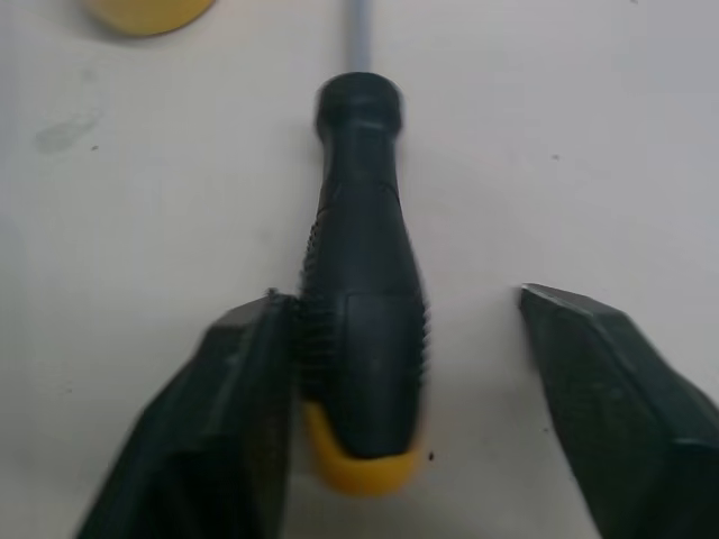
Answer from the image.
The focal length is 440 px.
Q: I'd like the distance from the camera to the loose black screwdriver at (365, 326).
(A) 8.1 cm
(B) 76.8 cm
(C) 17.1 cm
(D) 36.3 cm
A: (A) 8.1 cm
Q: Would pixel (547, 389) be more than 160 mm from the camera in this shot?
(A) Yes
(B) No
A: (B) No
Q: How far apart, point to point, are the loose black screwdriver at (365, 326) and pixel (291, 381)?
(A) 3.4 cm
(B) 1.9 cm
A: (B) 1.9 cm
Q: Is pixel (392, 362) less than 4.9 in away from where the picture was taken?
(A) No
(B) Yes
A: (B) Yes
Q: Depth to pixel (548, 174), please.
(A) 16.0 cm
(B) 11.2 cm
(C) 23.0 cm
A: (B) 11.2 cm
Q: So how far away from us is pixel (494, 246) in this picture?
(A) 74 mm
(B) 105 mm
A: (B) 105 mm
